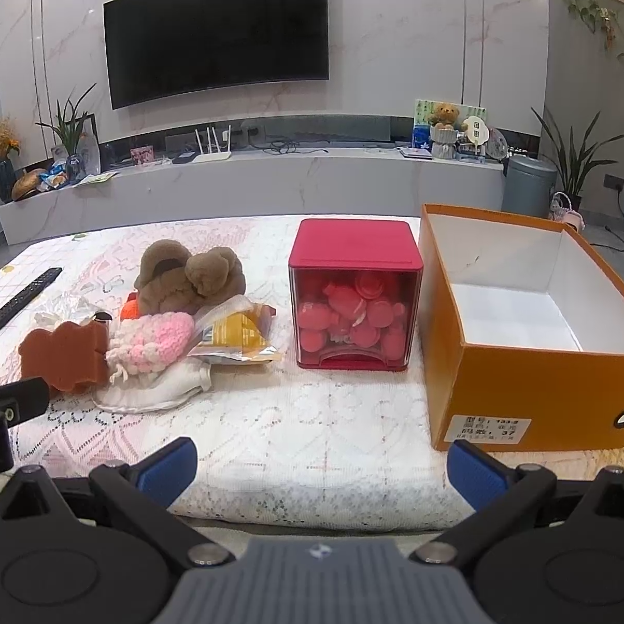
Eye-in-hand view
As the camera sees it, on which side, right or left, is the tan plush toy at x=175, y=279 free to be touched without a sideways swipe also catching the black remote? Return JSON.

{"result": "right"}

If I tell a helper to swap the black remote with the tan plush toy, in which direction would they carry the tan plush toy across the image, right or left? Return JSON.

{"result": "left"}

